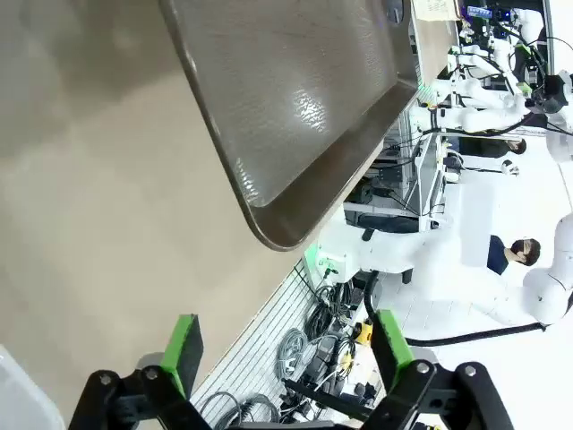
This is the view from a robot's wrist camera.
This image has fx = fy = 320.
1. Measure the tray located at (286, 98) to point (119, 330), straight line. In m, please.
0.291 m
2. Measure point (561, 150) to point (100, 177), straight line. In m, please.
0.901 m
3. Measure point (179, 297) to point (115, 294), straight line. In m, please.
0.091 m
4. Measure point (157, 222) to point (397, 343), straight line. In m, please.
0.300 m
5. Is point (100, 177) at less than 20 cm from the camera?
no
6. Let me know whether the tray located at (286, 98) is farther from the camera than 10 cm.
yes
